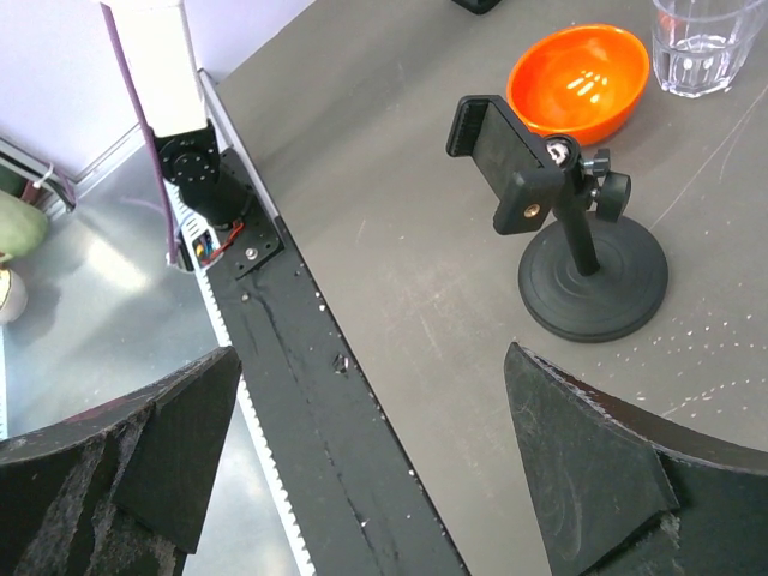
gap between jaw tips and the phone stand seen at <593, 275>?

281 mm

